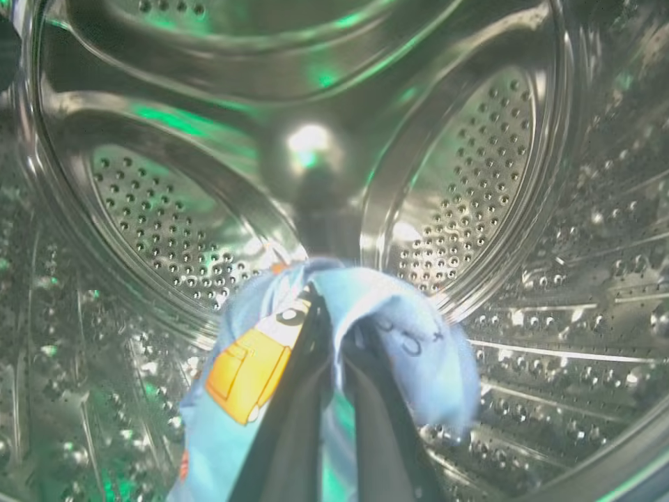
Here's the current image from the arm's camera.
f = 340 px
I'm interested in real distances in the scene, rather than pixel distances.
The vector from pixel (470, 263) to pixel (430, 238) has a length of five centimetres.
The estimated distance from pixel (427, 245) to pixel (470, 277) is six centimetres.
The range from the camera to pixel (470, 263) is thirty-seven centimetres.
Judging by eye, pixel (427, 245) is thirty-eight centimetres from the camera.
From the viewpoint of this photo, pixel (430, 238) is thirty-seven centimetres away.
